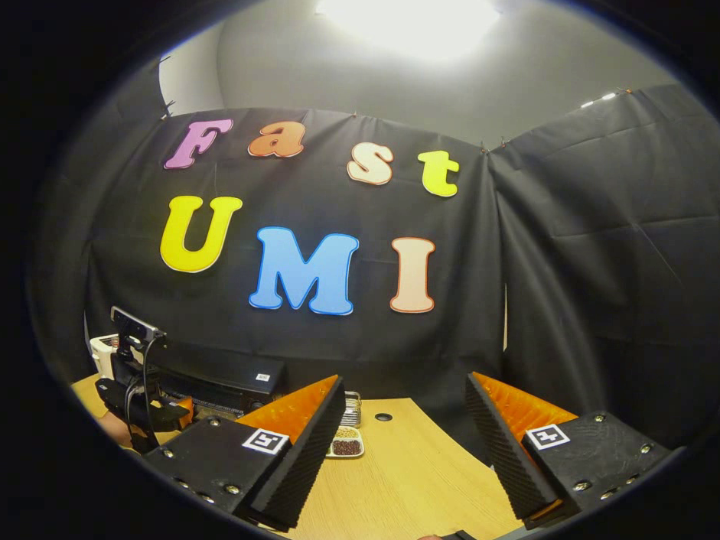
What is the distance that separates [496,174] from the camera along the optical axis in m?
1.010

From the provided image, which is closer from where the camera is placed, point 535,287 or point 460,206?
point 535,287

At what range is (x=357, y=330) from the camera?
808 millimetres

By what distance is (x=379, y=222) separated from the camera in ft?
2.911

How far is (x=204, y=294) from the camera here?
75.1 cm

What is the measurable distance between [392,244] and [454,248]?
260 millimetres

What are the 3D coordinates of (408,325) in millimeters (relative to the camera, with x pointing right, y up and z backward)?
(170, -223, -839)

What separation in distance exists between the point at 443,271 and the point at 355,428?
2.271ft

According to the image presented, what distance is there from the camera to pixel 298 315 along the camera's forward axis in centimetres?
78.9

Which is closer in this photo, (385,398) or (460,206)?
(385,398)

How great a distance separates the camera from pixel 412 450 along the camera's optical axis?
0.429m

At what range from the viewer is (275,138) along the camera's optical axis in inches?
34.58

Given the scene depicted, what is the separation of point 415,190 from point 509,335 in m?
0.777

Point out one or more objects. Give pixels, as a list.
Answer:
- bare wooden table [399,485]

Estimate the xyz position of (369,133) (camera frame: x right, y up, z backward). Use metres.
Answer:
(0.017, 0.709, -0.972)

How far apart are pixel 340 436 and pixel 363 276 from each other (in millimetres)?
574

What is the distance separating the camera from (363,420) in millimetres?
605
